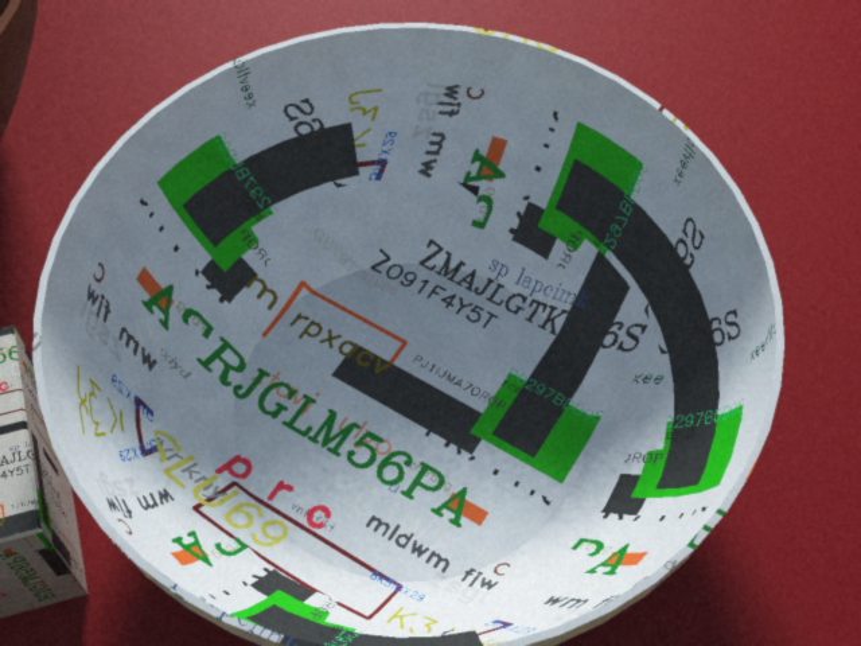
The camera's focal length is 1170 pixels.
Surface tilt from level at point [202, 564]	54°
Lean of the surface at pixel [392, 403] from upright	90°
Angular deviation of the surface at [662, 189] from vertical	20°
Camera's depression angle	59°
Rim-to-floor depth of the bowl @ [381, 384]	6.5 cm
